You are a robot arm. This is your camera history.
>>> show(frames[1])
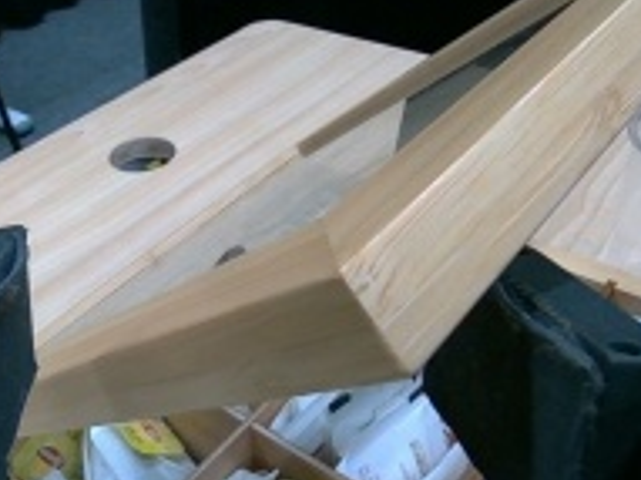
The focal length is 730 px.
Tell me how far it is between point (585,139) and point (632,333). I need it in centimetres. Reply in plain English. Point (585,139) and point (632,333) sit about 3.0cm from each other.
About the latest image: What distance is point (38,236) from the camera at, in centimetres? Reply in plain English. The distance between the camera and point (38,236) comes out to 45.0cm.
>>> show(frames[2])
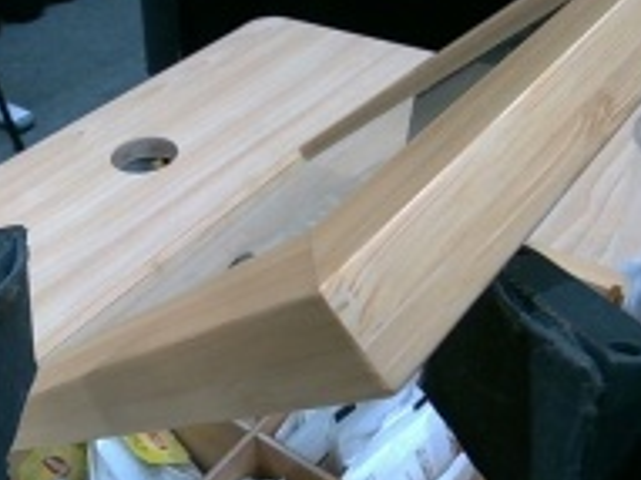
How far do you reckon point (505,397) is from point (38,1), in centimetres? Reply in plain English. Between point (505,397) and point (38,1), the distance is 279.6cm.
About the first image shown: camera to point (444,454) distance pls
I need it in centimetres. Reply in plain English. The scene depth at point (444,454) is 26.5cm.
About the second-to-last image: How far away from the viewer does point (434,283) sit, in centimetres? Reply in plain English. The distance between the camera and point (434,283) comes out to 8.3cm.
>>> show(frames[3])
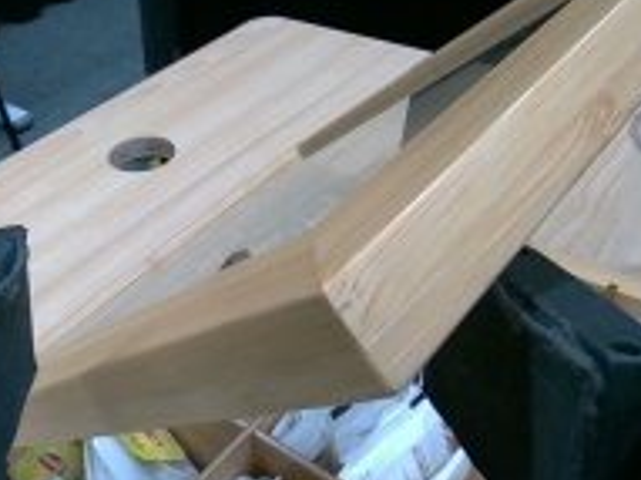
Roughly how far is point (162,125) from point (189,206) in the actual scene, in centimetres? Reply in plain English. The distance of point (162,125) from point (189,206) is about 11.4cm.
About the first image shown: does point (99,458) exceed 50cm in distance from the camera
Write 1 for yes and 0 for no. 0
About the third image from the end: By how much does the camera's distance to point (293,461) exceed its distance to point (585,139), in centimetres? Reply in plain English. The front-to-back separation from point (585,139) back to point (293,461) is 13.6cm.
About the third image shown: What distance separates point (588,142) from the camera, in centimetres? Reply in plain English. The image puts point (588,142) at a depth of 10.4cm.
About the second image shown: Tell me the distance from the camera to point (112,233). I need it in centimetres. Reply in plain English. The image puts point (112,233) at a depth of 45.5cm.
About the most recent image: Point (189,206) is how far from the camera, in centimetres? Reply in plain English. The range from the camera to point (189,206) is 47.7cm.
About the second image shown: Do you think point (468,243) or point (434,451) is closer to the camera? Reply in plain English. Out of point (468,243) and point (434,451), closest to the camera is point (468,243).
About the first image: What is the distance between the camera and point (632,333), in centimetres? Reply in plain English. The scene depth at point (632,333) is 8.4cm.
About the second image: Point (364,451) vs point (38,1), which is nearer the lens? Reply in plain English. Measured from the camera, the closer of point (364,451) and point (38,1) is point (364,451).
